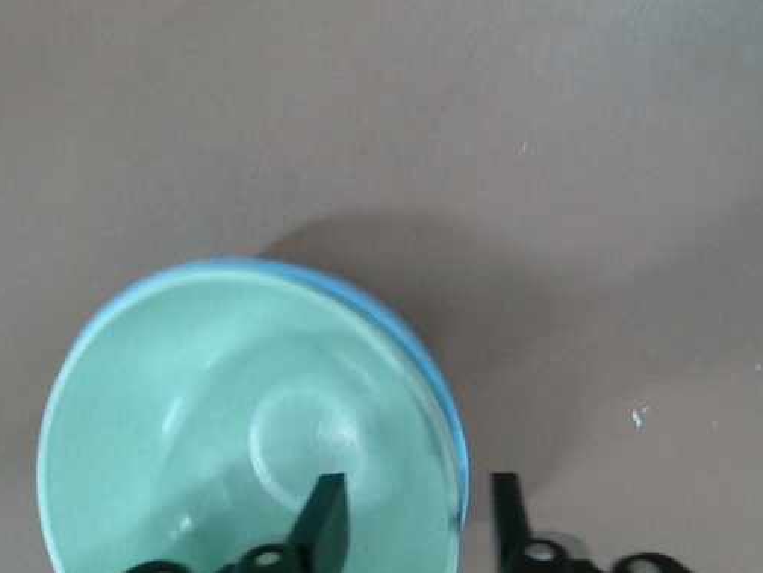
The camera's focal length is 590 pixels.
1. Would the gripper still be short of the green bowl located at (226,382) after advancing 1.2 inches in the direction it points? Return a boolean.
true
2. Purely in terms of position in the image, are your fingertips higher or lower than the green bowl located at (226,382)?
lower
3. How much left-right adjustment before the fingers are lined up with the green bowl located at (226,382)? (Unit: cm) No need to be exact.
7 centimetres to the left
